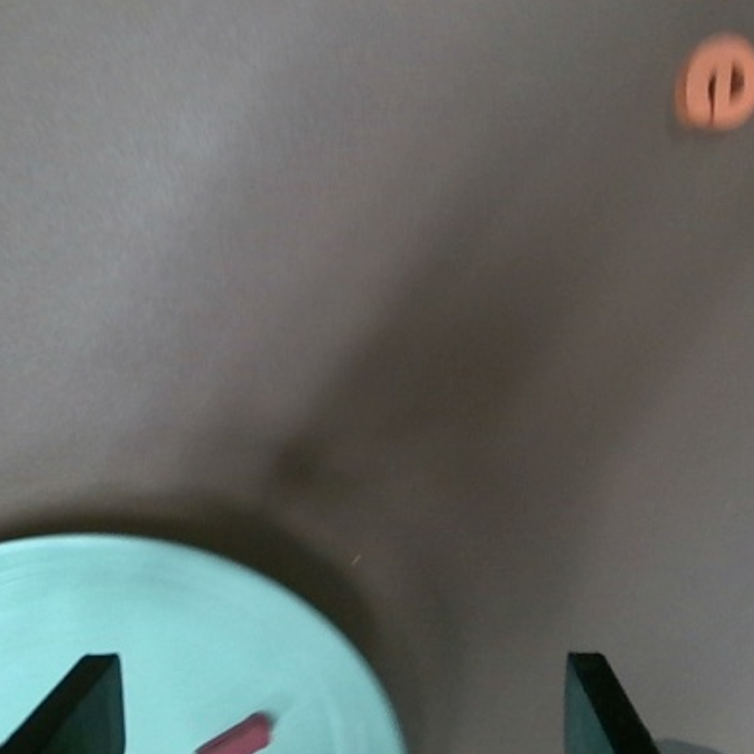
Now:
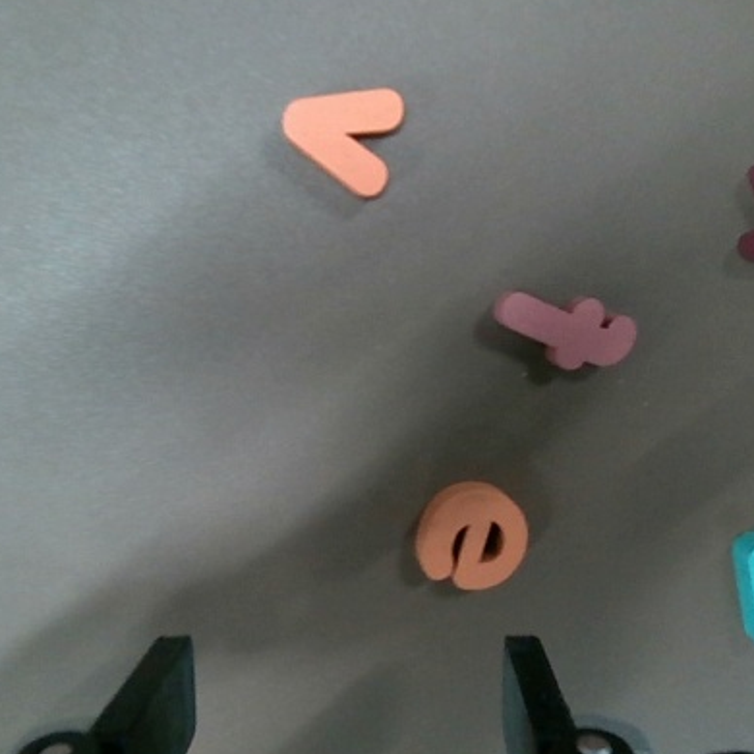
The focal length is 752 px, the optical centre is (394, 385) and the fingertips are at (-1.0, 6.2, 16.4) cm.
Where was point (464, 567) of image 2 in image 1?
[719, 111]
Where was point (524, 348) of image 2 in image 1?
out of view
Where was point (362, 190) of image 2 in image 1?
out of view
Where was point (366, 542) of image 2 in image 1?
[641, 110]
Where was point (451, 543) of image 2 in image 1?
[706, 93]
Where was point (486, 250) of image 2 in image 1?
out of view
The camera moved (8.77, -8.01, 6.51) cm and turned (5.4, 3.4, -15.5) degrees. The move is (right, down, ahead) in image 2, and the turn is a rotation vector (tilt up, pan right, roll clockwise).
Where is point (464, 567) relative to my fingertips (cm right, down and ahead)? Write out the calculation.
Same point in image 1: (719, 111)
Lens distortion: small
With the camera's turn undone = (719, 111) rotated by (-5.4, -3.4, 15.5) degrees = (710, 279)
Disparity in y = 279 - 567 = -288 px
Pixels from centre = 279 - 385 = -106 px
Depth = (focal length * move down - pixels from centre * move ahead) / disparity = (752 * (-8.01) - (-106) * 6.51) / (-288) = (-6023.52 - (-690.06)) / (-288) = -5333.46 / (-288) = 18.5 cm
Right of the camera = (x - centre x) * depth / focal length = (464 - 394) * 18.5 / 752 = 1.7 cm
Down from the camera = (y - centre y) * depth / focal length = (567 - 385) * 18.5 / 752 = 4.5 cm
From the fingertips = (right, down, depth) - fingertips = (1.7, 4.5, 18.5) - (-1.0, 6.2, 16.4) = (2.7, -1.7, 2.1) cm
Is that point where the fingertips would close? no
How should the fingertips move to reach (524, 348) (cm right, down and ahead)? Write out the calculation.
Same point in image 1: out of view, so can't triangulate
Depth by eye ≈ 18.0 cm
Right of the camera = (x - centre x) * depth / focal length = (524 - 394) * 18.0 / 752 = 3.1 cm
Down from the camera = (y - centre y) * depth / focal length = (348 - 385) * 18.0 / 752 = -0.9 cm
From the fingertips = (right, down, depth) - fingertips = (3.1, -0.9, 18.0) - (-1.0, 6.2, 16.4) = (4.1, -7.1, 1.6) cm
Is that point where the fingertips would close? no
